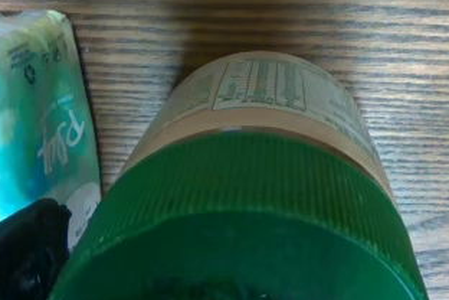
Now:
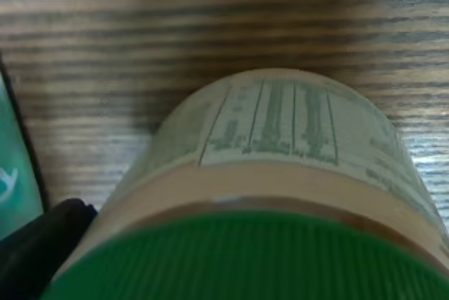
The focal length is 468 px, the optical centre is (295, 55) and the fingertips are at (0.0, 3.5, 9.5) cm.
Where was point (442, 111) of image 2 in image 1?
[418, 97]
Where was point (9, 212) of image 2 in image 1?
[77, 155]
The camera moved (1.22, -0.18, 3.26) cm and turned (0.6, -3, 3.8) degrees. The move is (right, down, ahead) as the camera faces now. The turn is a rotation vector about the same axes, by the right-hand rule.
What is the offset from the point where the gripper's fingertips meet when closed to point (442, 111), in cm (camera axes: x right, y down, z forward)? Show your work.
Same point in image 1: (418, 97)
Lens distortion: small
Corrected for the turn = (418, 97) rotated by (-0.6, 3, -3.8) degrees = (447, 93)
Parallax in y = 93 - 111 = -18 px
Pixels from centre = 93 - 55 = 38 px
Depth = (focal length * move down - pixels from centre * move ahead) / parallax = (468 * (-0.18) - 38 * 3.26) / (-18) = (-84.24 - 123.88) / (-18) = -208.12 / (-18) = 11.6 cm
Right of the camera = (x - centre x) * depth / focal length = (442 - 295) * 11.6 / 468 = 3.6 cm
Down from the camera = (y - centre y) * depth / focal length = (111 - 55) * 11.6 / 468 = 1.4 cm
Offset = (right, down, depth) - fingertips = (3.6, 1.4, 11.6) - (0.0, 3.5, 9.5) = (3.6, -2.1, 2.1) cm
Would closing now pinch that exact spot? no
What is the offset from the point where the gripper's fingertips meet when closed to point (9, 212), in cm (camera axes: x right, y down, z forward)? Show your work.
Same point in image 1: (77, 155)
Lens distortion: small
Corrected for the turn = (77, 155) rotated by (-0.6, 3, -3.8) degrees = (113, 171)
Parallax in x = 113 - 9 = 104 px
Pixels from centre = 113 - 295 = -182 px
Depth = (focal length * move right - pixels from centre * move ahead) / parallax = (468 * 1.22 - (-182) * 3.26) / 104 = (570.96 - (-593.32)) / 104 = 1164.28 / 104 = 11.2 cm
Right of the camera = (x - centre x) * depth / focal length = (9 - 295) * 11.2 / 468 = -6.8 cm
Down from the camera = (y - centre y) * depth / focal length = (212 - 55) * 11.2 / 468 = 3.8 cm
Offset = (right, down, depth) - fingertips = (-6.8, 3.8, 11.2) - (0.0, 3.5, 9.5) = (-6.8, 0.3, 1.7) cm
Would closing now pinch that exact spot? no
